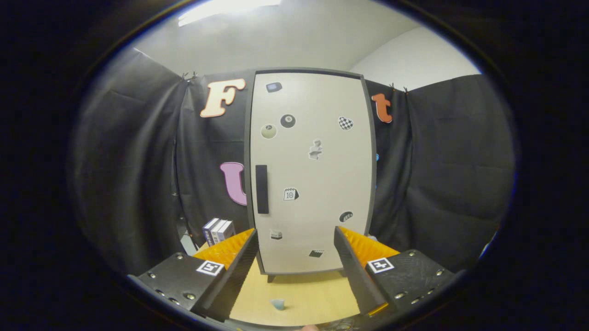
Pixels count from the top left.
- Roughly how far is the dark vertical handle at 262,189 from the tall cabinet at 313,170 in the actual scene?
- 14.6 centimeters
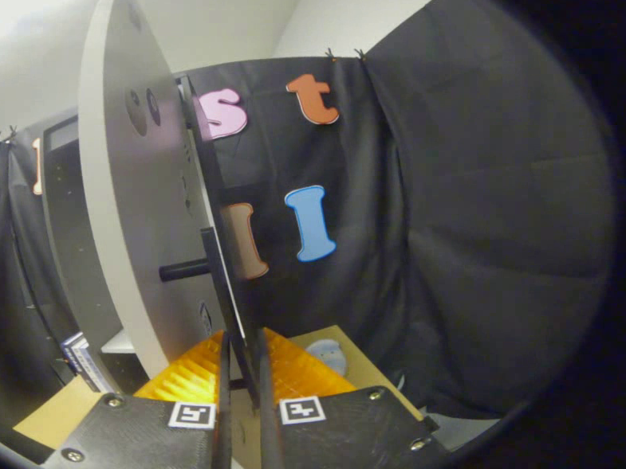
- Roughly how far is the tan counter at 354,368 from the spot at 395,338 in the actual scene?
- 62.3 centimeters
